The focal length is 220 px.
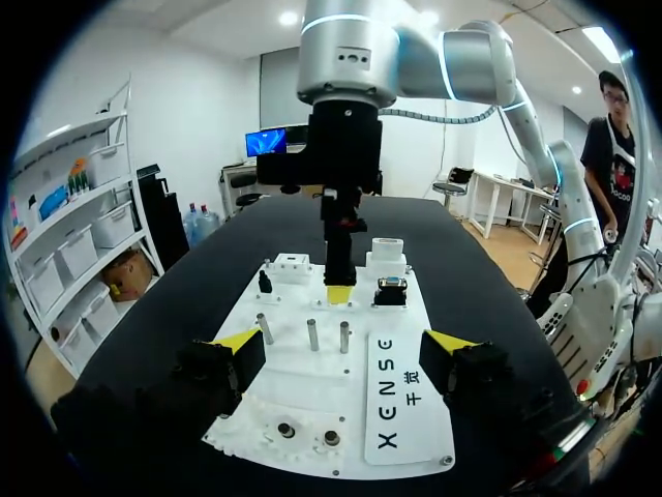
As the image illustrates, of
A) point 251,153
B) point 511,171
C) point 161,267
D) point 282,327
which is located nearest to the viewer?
point 282,327

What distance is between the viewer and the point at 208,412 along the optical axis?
4.6 centimetres

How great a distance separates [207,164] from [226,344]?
2831mm

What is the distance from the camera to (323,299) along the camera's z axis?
0.284 m

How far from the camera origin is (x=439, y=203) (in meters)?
0.775

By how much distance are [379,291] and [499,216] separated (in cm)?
346.3

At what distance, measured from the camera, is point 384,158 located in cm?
287.3

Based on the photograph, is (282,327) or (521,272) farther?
(521,272)

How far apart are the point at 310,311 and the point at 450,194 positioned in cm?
221.4

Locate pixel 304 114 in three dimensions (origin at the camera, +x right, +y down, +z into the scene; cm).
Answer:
(-55.9, -212.5, 282.8)

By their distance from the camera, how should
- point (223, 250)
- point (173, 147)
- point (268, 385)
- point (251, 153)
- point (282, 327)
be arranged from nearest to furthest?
1. point (268, 385)
2. point (282, 327)
3. point (223, 250)
4. point (173, 147)
5. point (251, 153)

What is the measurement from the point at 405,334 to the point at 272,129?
324.3 centimetres

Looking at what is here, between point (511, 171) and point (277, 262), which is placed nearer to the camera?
point (277, 262)

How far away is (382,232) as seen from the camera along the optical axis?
0.498 m

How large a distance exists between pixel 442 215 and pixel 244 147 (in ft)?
10.327

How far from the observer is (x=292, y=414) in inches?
5.65

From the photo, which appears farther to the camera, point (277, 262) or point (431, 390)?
point (277, 262)

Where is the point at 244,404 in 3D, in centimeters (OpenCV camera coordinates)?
(-8.6, 13.5, 14.6)

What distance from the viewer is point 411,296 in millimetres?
291

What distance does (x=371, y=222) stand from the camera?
0.556 meters

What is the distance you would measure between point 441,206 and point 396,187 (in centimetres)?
247.1

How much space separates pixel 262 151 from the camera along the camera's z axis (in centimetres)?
279.4

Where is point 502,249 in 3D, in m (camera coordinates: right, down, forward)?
(1.975, -0.050, 2.145)
